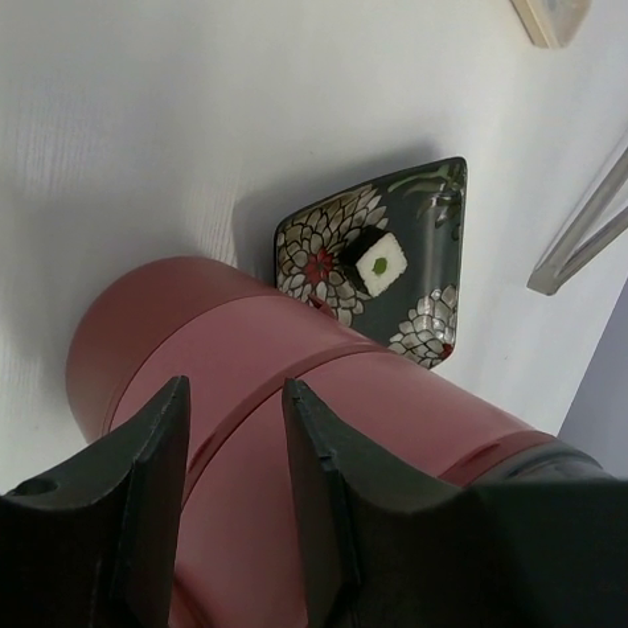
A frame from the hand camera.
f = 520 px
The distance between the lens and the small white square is 0.387 m.
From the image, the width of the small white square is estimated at 0.039 m.
